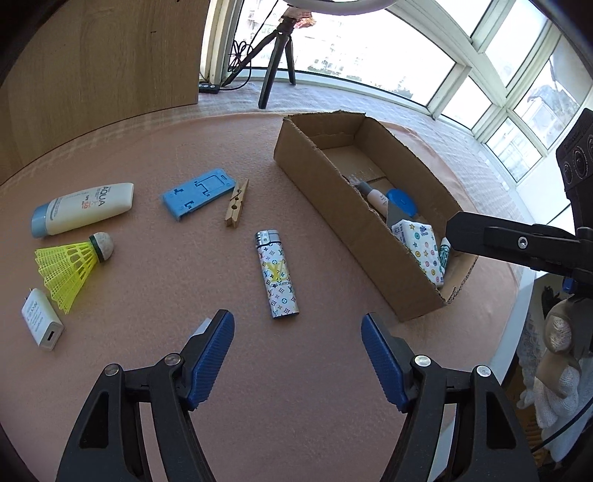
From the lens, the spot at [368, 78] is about 54.4 cm away.
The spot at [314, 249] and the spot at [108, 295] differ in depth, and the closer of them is the spot at [108, 295].
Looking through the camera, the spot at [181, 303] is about 16.5 cm away.
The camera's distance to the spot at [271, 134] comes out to 30.2 cm.
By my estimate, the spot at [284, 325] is 18.2 cm from the camera.
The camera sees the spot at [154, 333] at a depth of 14.7 cm.
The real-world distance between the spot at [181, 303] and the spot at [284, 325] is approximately 8.7 cm.
